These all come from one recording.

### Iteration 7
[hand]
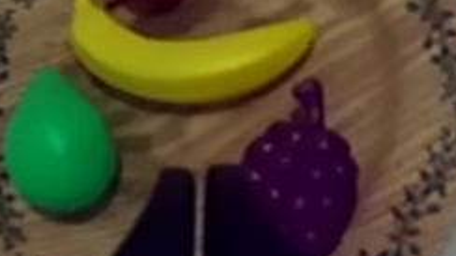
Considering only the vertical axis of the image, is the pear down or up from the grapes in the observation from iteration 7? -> Up

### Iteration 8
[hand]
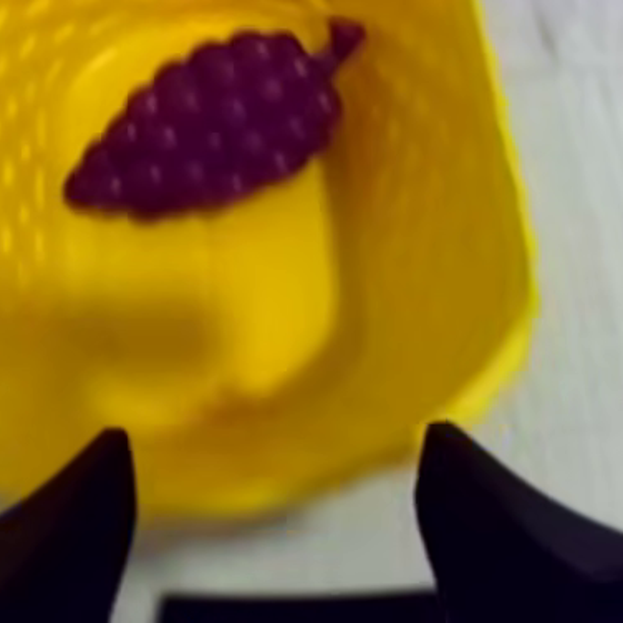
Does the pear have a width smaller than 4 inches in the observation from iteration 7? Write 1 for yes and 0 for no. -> 1
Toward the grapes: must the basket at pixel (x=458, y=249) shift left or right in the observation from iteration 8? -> Left
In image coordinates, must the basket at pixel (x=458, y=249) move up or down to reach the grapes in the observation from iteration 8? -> Up
